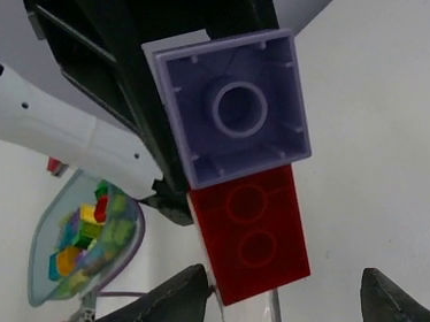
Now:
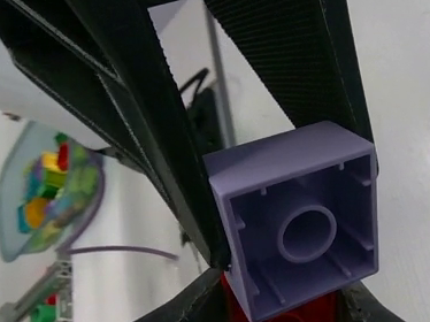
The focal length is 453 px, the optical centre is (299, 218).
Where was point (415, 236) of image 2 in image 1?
out of view
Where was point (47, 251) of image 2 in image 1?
[73, 298]
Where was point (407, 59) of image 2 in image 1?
[428, 132]
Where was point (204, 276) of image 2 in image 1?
on the gripper
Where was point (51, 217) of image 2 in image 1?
[81, 266]
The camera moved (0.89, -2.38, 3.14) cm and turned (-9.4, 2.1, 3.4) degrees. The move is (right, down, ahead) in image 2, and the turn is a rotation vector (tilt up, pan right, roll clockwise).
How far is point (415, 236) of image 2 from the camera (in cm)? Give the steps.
In image 1: out of view, so can't triangulate
Estimated depth ≈ 37.5 cm
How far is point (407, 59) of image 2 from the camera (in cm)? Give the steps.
In image 1: (428, 132)
Lens distortion: small
Without the rotation = (428, 132) rotated by (9.4, -2.1, -3.4) degrees = (408, 46)
Parallax in y = 46 - 59 = -13 px
Pixels from centre = 46 - 218 = -172 px
Depth = (focal length × move down - pixels from centre × move ahead) / parallax = (453 × (-2.38) - (-172) × 3.14) / (-13) = (-1078.14 - (-540.08)) / (-13) = -538.06 / (-13) = 41.4 cm
